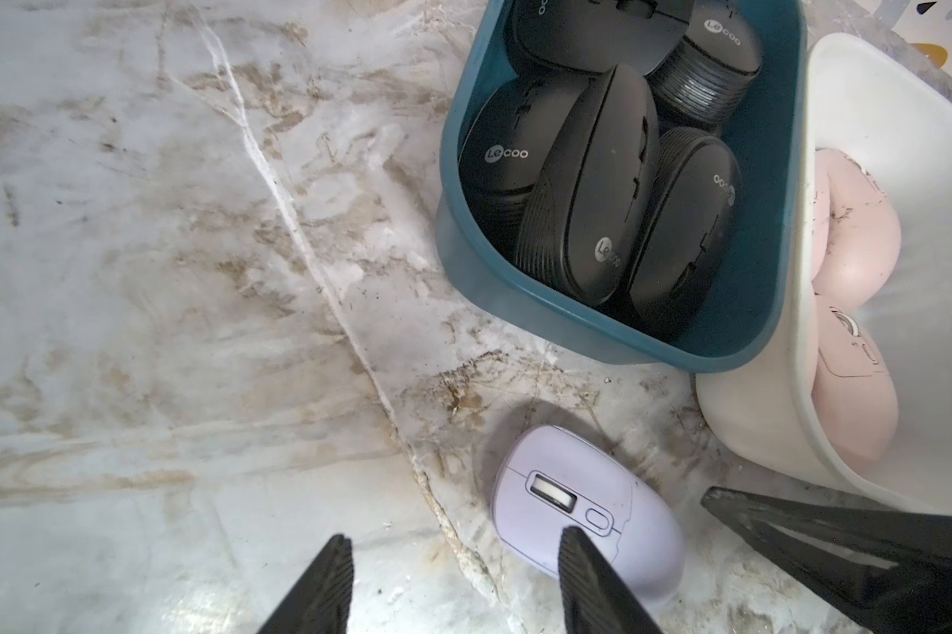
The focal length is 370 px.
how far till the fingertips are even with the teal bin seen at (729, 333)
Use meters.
0.094 m
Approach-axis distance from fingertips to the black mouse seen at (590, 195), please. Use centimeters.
8.5 cm
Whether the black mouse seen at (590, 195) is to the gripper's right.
Yes
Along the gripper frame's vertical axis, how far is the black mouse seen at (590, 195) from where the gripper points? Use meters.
Up: 0.071 m
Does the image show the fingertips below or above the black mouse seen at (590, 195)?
Below
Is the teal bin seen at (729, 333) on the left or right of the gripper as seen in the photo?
Right
